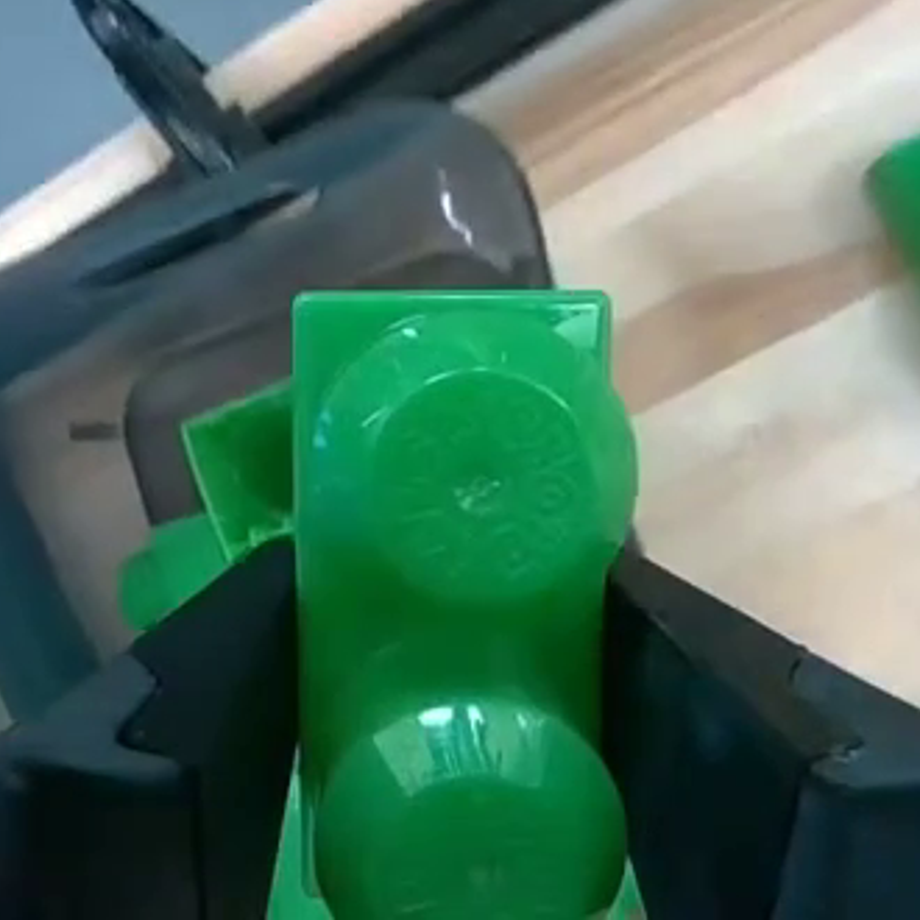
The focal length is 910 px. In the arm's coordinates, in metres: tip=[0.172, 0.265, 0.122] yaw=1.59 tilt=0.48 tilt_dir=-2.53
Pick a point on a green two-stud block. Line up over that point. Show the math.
Green two-stud block: pixel (461, 519)
Where the gripper would land: (446, 583)
Error right in the picture ~ 0.007 m
Error up in the picture ~ 0.009 m
Picture right, in the arm's axes = (cos(yaw), sin(yaw)) = (cos(1.59), sin(1.59)) = (-0.019, 1.000)
Picture up, in the arm's axes = (-sin(yaw), cos(yaw)) = (-1.000, -0.019)
Move = error right * picture right + error up * picture up = 0.007 * (-0.019, 1.000) + 0.009 * (-1.000, -0.019) = (-0.009, 0.007) m
Target = tip + move = (0.172, 0.265) + (-0.009, 0.007) = (0.163, 0.272) m
Length of the move = sqrt((-0.009)**2 + 0.007**2) = 0.011 m
Lined up already (within 0.02 m)? 0.011 < 0.02, so yes
